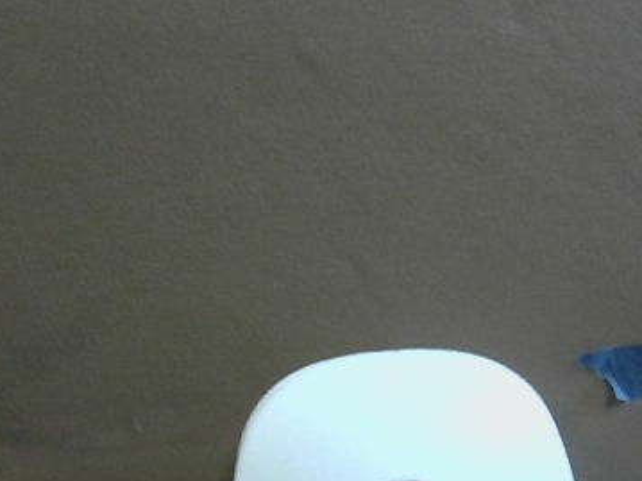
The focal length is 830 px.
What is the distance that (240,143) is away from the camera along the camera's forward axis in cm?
15.4

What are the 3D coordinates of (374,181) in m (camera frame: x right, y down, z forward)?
(0.010, -0.011, 0.152)

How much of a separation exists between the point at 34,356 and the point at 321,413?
0.06 m

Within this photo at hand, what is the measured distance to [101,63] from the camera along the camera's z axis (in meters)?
0.16

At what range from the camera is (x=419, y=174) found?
0.497 ft

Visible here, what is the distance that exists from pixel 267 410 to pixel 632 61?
0.09 m

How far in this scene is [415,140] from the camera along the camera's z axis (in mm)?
152

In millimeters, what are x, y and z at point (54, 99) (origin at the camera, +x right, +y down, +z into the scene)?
(-48, -26, 156)

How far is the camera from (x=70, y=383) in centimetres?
15.4

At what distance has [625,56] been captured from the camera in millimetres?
151

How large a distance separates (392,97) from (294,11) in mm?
24

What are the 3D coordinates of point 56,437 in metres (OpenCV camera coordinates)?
(-0.049, 0.036, 0.153)

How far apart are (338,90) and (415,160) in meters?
0.02

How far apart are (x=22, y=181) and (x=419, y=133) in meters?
0.07

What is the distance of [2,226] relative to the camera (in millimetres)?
156

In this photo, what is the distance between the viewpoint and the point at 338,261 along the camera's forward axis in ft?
0.50

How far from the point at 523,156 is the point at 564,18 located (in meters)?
0.03

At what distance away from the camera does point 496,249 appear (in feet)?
0.49
